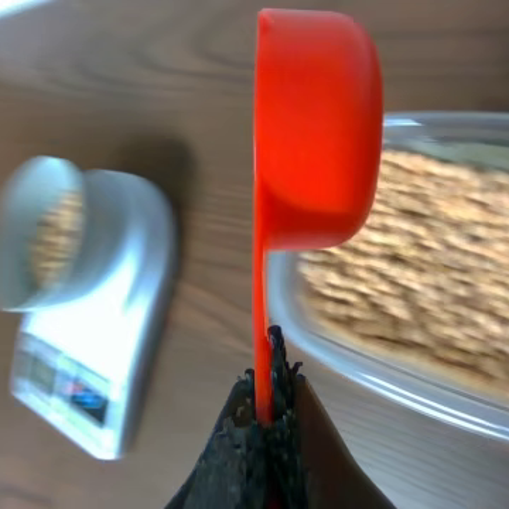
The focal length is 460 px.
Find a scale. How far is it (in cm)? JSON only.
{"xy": [88, 337], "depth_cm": 37.4}
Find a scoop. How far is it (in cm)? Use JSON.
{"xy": [317, 98], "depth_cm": 9.9}
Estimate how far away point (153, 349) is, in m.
0.361
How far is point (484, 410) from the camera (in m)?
0.166
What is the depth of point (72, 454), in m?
0.390
